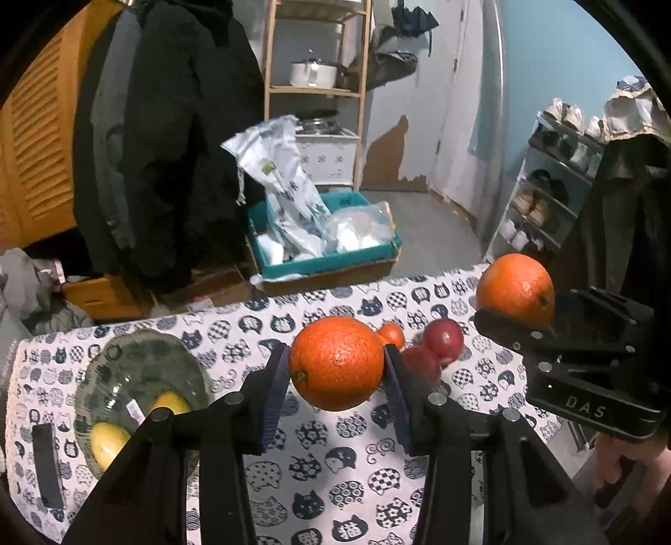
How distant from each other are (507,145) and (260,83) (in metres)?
1.345

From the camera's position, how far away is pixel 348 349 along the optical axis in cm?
9.9

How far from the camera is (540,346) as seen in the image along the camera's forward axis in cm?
9.1

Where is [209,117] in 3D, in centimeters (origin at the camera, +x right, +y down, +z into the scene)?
(-26.7, -35.5, 42.2)

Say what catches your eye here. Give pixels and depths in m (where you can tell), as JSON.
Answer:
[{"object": "small tangerine", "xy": [391, 334], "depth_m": 0.362}, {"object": "shoe rack", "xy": [545, 197], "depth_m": 0.815}, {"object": "teal box", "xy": [323, 256]}, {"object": "glass bowl", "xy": [139, 361]}, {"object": "cat-print cloth", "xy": [336, 461], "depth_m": 0.250}]

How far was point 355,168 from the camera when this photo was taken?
0.764 metres

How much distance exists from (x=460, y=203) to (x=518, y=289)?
1836 mm

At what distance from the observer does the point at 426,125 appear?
1.480 meters

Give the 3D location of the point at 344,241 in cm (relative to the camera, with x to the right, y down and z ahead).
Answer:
(2.7, -9.8, 60.8)

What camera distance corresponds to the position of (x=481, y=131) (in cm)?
128.3

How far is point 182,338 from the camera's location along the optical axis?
13.52 inches

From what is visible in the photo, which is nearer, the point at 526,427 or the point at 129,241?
the point at 526,427

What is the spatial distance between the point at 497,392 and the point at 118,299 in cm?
104.6

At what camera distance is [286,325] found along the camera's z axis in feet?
1.266

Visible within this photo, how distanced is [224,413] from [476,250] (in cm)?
155.3

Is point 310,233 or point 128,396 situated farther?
point 310,233

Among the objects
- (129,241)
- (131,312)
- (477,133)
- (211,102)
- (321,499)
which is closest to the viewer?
(321,499)

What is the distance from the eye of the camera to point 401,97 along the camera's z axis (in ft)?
4.262
